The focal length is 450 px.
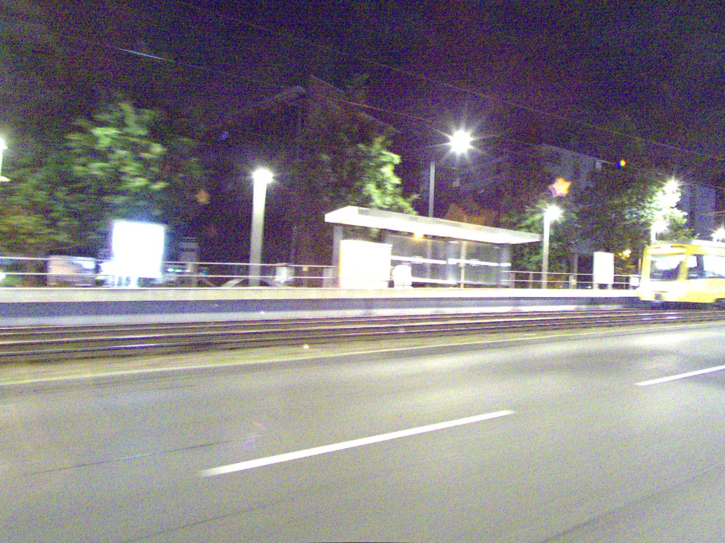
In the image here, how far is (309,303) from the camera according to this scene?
16893mm

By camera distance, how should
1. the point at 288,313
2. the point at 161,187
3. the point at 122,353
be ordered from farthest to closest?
the point at 161,187 → the point at 288,313 → the point at 122,353

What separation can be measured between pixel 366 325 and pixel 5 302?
33.3 feet

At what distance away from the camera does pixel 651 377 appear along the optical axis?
6606 mm

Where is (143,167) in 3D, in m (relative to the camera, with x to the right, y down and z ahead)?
(-11.67, -5.33, 23.81)

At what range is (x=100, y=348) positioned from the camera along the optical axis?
8.01 metres

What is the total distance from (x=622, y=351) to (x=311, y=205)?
26098 millimetres

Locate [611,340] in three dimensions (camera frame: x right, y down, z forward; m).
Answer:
(5.63, 1.50, 10.08)

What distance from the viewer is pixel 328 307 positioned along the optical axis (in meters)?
17.3

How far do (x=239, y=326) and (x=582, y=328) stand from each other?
935 cm

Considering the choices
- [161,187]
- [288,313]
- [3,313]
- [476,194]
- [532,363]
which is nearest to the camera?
[532,363]

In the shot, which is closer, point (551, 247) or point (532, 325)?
point (532, 325)

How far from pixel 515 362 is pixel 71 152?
1174 inches

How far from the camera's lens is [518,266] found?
43158mm

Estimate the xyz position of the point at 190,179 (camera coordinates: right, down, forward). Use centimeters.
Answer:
(-1008, -519, 2610)

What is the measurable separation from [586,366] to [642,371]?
79 cm

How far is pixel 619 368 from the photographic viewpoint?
23.4 ft

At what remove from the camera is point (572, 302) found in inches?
958

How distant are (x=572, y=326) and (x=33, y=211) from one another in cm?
3045

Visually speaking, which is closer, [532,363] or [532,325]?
[532,363]

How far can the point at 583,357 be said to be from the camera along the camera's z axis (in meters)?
7.91

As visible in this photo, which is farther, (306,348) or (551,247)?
(551,247)

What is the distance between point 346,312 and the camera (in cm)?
1747
